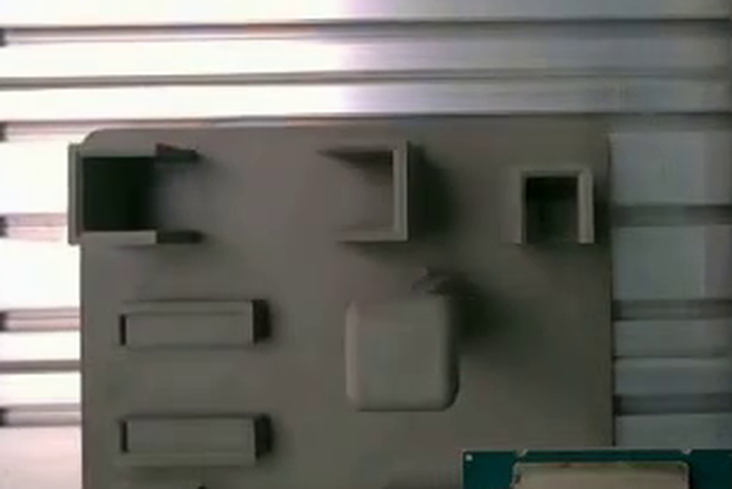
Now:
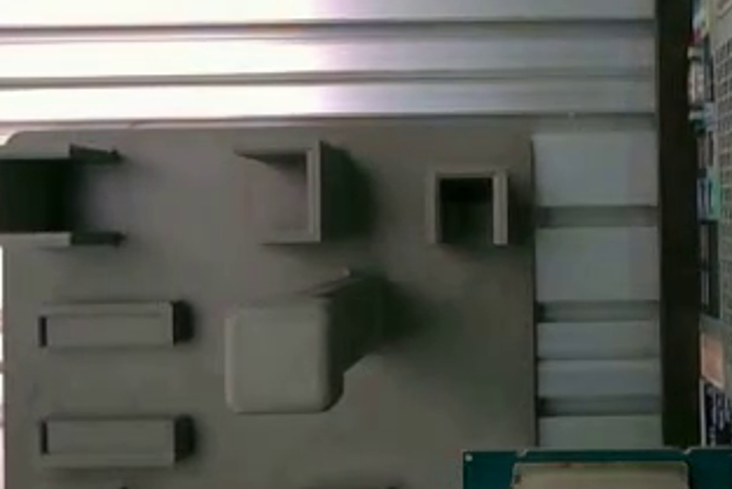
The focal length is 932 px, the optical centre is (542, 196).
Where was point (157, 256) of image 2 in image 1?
[236, 254]
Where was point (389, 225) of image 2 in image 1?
[466, 224]
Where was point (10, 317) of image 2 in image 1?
[89, 315]
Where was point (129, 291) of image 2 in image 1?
[207, 290]
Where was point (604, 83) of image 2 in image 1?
[678, 82]
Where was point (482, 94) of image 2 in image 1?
[558, 93]
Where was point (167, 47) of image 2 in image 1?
[242, 46]
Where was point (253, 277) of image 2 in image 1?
[331, 275]
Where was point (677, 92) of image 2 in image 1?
out of view
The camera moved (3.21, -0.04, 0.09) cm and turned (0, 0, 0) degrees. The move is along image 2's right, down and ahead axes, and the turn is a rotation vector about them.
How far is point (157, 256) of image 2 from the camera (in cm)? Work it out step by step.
In image 1: (236, 254)
Lens distortion: small
With the camera's turn undone = (236, 254) rotated by (0, 0, 0) degrees = (236, 254)
Disparity in x = 236 - 157 = 79 px
Pixels from centre = 236 - 542 = -306 px
Depth = (focal length * move right - pixels from centre * move ahead) / disparity = (932 * 3.21 - (-306) * 0.09) / 79 = (2991.72 - (-27.54)) / 79 = 3019.26 / 79 = 38.2 cm
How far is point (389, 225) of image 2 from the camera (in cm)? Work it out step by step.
In image 1: (466, 224)
Lens distortion: small
With the camera's turn undone = (466, 224) rotated by (0, 0, 0) degrees = (466, 224)
Disparity in x = 466 - 389 = 77 px
Pixels from centre = 466 - 542 = -76 px
Depth = (focal length * move right - pixels from centre * move ahead) / disparity = (932 * 3.21 - (-76) * 0.09) / 77 = (2991.72 - (-6.84)) / 77 = 2998.56 / 77 = 38.9 cm
